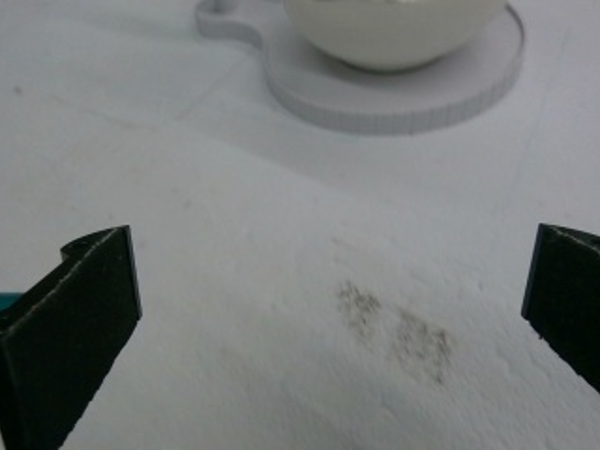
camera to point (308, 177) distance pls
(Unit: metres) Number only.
0.226
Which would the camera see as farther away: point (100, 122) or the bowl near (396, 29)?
point (100, 122)
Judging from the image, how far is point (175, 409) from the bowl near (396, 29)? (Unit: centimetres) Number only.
19.9
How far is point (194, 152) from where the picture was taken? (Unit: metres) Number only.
0.250
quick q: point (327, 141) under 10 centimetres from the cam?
no
